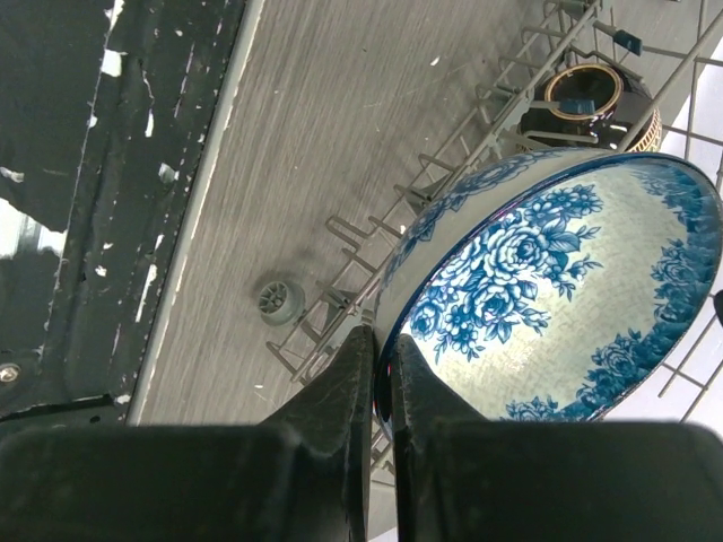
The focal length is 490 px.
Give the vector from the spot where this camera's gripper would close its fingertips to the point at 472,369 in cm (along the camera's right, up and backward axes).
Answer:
(3.8, -2.0, -4.4)

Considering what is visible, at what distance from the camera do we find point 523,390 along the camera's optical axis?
19.1 cm

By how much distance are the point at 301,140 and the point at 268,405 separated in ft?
0.793

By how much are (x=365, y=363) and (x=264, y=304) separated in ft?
0.853

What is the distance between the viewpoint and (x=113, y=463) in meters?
0.033

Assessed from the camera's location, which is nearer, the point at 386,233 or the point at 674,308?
the point at 674,308

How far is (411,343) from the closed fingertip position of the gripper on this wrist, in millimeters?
28

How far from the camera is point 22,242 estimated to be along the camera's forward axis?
0.833 ft

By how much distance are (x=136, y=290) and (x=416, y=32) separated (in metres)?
0.256

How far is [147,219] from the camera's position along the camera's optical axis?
291 millimetres

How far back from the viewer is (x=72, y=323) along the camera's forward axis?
292 mm

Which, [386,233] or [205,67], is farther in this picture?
[386,233]

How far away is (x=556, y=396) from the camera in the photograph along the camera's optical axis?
18.8cm

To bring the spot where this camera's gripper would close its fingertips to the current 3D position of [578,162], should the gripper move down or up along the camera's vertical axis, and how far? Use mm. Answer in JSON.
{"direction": "up", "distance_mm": 47}

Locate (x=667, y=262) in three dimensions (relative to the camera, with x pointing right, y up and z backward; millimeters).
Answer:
(106, 3, -162)

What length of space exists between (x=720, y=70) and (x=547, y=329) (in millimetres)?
769

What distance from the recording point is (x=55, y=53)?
0.738 feet

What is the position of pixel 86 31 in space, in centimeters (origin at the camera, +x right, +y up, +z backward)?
(-12.4, 10.8, -22.8)

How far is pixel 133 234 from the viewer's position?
29.0cm

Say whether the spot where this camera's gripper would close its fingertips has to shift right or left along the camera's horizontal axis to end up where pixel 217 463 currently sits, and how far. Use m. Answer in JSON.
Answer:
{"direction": "left", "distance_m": 0.016}

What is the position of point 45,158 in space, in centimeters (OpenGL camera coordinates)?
(-15.1, 5.4, -24.2)

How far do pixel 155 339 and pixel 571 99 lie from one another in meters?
0.339

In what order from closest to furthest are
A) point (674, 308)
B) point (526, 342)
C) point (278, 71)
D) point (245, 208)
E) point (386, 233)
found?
point (674, 308) → point (526, 342) → point (278, 71) → point (245, 208) → point (386, 233)

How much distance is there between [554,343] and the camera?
192 millimetres

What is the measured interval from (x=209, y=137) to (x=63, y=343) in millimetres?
148

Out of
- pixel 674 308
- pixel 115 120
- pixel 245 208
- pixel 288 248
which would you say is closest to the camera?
pixel 674 308
